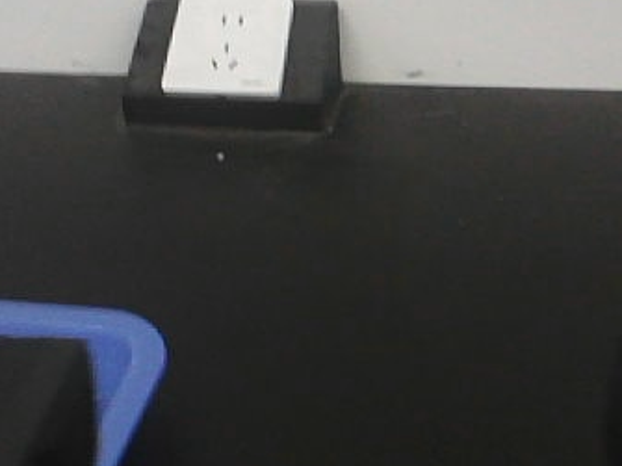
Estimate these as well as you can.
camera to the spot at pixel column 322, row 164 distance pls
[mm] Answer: Looks like 609 millimetres.
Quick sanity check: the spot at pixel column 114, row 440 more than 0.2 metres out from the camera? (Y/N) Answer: Y
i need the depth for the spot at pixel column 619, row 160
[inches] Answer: Depth: 23.4 inches.
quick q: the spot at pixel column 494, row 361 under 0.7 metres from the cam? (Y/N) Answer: Y
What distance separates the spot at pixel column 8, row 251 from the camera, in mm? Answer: It's 540 millimetres away.
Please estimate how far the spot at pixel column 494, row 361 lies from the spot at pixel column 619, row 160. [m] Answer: Estimated: 0.220 metres.
